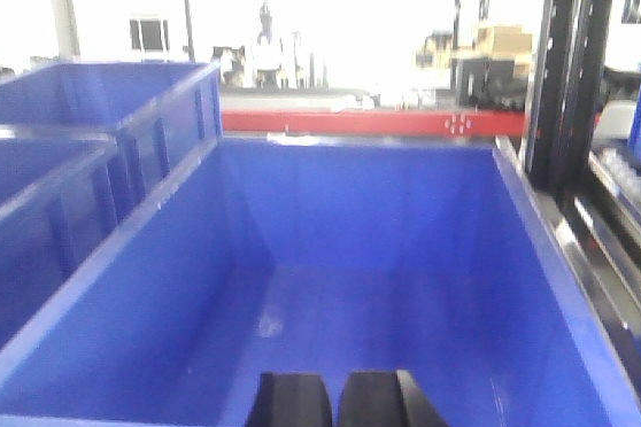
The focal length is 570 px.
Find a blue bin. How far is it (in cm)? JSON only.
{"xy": [331, 258], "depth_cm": 73.6}
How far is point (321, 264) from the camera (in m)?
0.74
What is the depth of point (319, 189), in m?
0.70
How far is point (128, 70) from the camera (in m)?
1.09
